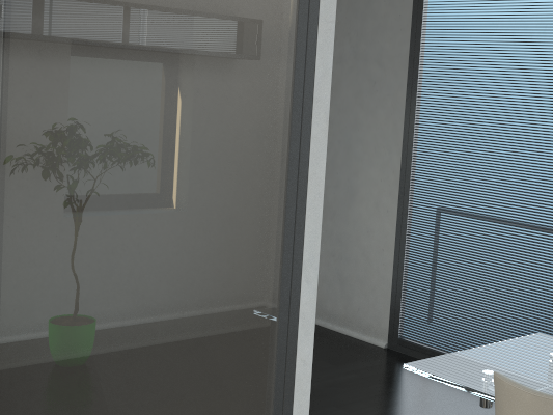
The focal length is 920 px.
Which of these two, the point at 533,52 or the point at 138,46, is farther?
the point at 533,52

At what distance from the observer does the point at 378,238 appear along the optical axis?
6593mm

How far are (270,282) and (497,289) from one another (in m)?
3.99

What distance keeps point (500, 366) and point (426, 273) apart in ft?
8.39

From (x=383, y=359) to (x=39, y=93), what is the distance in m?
4.91

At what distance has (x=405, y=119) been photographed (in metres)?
6.34

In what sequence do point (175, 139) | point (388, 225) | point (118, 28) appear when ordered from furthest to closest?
point (388, 225), point (175, 139), point (118, 28)

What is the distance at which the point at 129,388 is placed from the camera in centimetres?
187

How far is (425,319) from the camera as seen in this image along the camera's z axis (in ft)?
20.6

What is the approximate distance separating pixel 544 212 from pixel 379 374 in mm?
1496

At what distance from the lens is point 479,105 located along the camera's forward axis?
584 cm

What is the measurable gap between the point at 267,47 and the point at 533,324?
408 cm

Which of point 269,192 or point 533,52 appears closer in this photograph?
point 269,192

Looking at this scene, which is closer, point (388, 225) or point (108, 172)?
point (108, 172)

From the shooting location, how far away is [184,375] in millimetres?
1948

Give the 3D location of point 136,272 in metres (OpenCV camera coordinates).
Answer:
(-0.27, 0.13, 1.84)

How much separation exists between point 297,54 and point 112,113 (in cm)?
46

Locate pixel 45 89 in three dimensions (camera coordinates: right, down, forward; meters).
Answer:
(-0.41, -0.21, 1.67)

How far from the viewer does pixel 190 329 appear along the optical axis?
1942 millimetres

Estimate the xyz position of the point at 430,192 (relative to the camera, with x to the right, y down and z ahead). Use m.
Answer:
(1.05, -0.10, 6.20)

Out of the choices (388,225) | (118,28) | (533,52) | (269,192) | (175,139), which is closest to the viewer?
(118,28)

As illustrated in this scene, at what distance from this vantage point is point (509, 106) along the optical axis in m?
5.64

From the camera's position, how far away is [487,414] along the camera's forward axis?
5.29 metres
